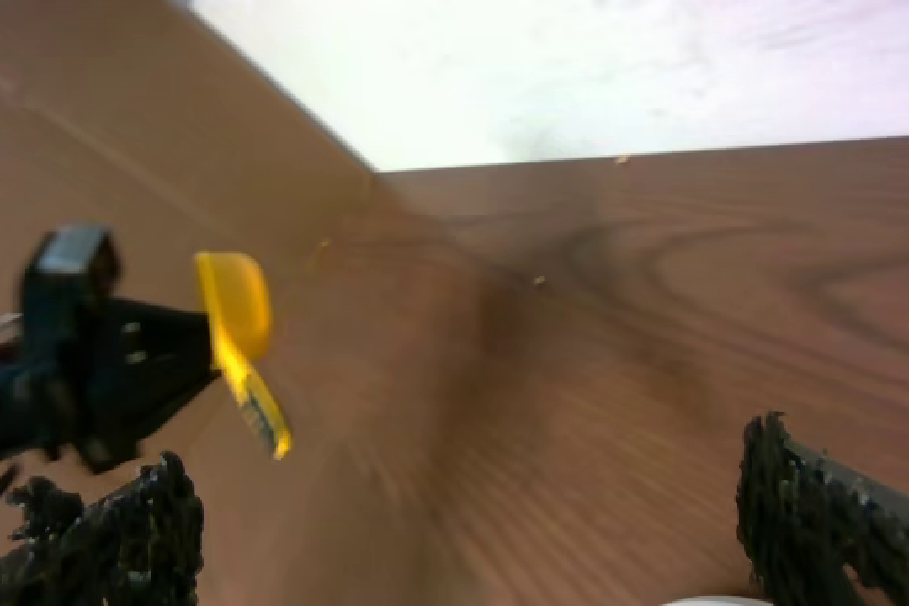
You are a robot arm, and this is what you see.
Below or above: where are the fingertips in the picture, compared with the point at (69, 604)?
Above
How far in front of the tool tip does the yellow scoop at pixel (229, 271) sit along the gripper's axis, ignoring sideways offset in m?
0.195 metres
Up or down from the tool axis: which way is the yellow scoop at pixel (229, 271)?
Down
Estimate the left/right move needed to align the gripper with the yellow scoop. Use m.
Left: 0.118 metres
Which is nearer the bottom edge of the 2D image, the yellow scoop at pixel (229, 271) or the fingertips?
The fingertips
